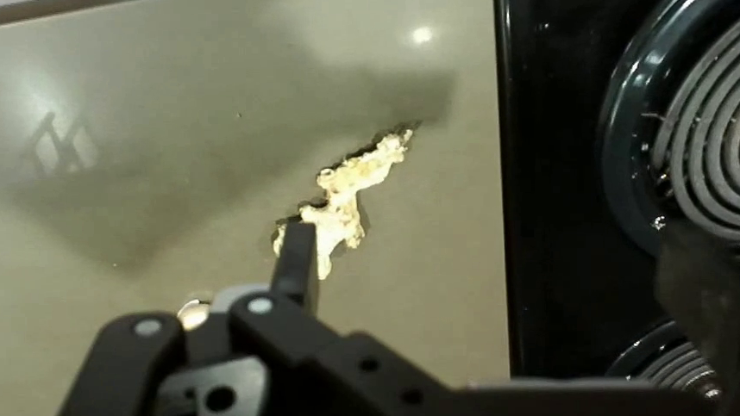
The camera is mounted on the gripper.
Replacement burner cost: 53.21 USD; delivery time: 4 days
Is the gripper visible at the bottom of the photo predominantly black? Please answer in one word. Yes
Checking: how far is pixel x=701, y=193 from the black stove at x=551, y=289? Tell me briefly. Roughly 11.6 cm in a straight line.
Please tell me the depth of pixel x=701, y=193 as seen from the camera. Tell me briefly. Its depth is about 40.9 cm.
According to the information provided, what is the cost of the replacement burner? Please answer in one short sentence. The replacement burner costs 53.21 USD.
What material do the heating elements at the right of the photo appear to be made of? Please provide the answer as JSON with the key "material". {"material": "metal"}
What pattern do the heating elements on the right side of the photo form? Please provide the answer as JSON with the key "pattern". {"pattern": "spiral coils"}
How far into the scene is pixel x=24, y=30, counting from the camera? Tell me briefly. It's roughly 30.0 cm from the lens.
